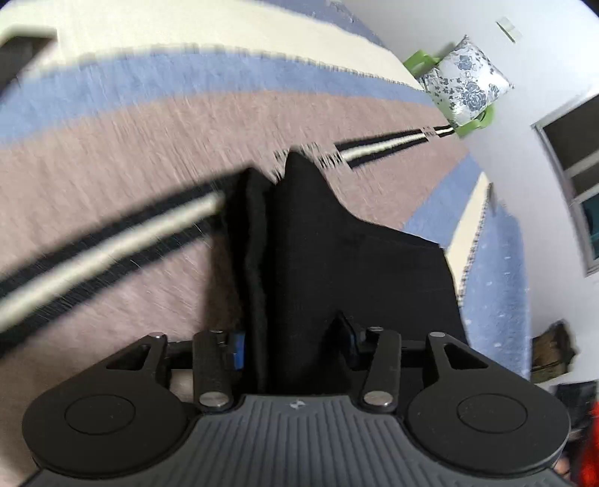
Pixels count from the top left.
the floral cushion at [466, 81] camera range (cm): 111.6
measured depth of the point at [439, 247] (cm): 32.8
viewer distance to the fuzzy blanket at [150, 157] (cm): 16.4
